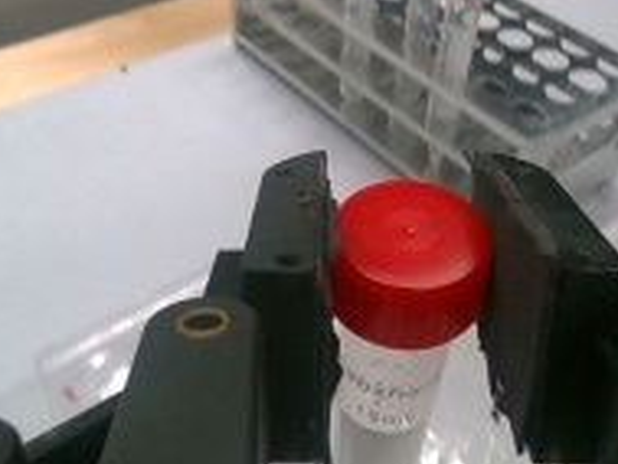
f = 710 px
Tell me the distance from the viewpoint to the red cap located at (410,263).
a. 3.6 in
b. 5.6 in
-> a. 3.6 in
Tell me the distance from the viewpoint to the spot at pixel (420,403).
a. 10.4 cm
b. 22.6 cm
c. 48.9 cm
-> a. 10.4 cm
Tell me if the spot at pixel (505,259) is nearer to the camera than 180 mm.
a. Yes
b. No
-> a. Yes
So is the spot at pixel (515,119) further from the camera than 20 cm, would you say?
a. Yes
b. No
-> a. Yes
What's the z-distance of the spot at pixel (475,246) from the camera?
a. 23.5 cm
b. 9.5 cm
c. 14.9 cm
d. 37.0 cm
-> b. 9.5 cm
